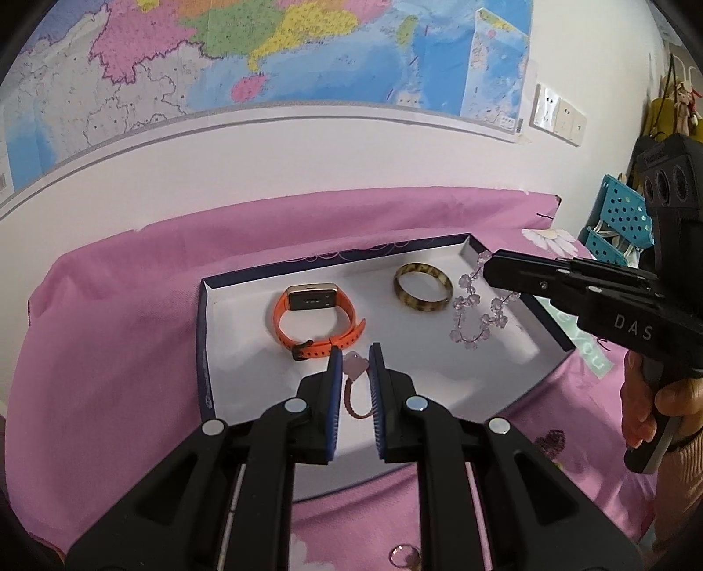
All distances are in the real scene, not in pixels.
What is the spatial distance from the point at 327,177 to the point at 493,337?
257 millimetres

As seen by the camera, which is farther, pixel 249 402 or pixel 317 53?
pixel 317 53

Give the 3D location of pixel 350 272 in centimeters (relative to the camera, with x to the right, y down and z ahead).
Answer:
(-0.3, -1.0, 26.7)

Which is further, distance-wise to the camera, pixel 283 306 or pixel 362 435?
pixel 283 306

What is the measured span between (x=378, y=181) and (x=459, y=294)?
0.181 metres

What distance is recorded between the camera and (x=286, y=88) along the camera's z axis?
0.221 meters

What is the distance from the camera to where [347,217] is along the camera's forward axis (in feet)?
1.077

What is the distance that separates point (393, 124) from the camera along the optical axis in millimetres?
291

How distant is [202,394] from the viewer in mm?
139

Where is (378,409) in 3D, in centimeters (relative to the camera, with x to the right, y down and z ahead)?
(0.8, 4.1, 8.0)

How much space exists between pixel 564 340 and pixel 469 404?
12.0 centimetres

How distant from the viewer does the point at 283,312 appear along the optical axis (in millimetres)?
225

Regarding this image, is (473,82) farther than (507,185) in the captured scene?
No

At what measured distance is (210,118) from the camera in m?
0.211

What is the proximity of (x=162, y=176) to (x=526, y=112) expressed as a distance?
0.553 metres

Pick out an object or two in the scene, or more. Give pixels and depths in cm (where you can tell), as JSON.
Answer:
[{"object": "shallow white tray", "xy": [246, 374], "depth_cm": 18.3}, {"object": "thin pink cord bracelet", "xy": [356, 367]}, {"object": "small ring", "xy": [402, 558]}, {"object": "pink cloth", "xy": [110, 352]}, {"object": "blue perforated basket", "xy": [624, 215]}, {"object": "orange watch band", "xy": [312, 316]}]

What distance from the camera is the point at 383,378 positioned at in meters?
0.093

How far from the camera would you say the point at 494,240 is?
1.128 ft
